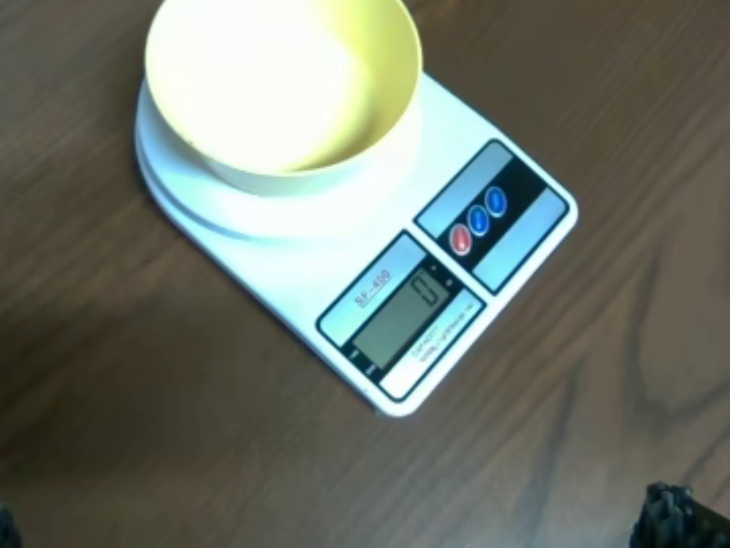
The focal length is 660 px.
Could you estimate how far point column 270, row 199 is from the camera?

Depth: 305 millimeters.

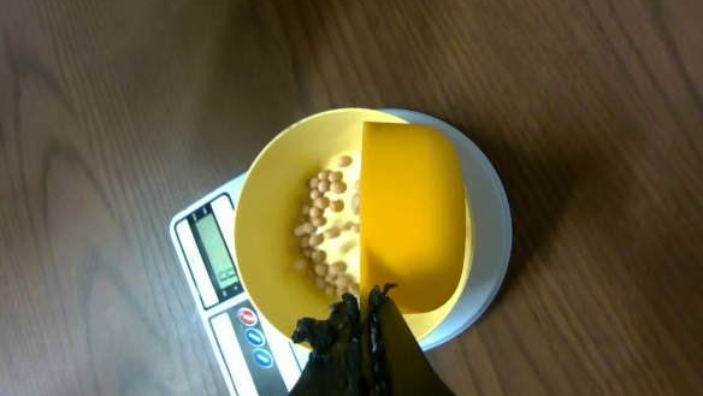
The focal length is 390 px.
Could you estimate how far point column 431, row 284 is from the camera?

Depth: 115 millimeters.

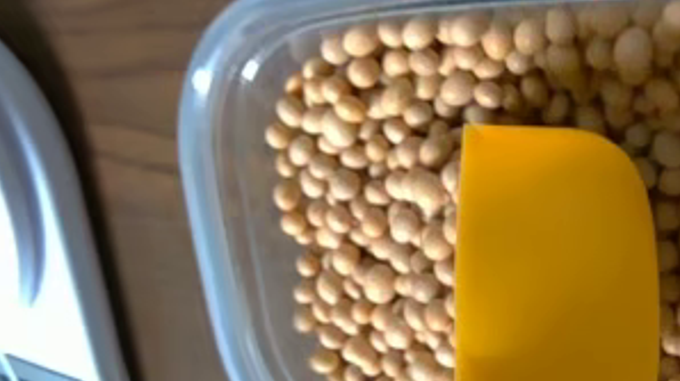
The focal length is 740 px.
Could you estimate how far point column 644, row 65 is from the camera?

Depth: 125 millimeters.

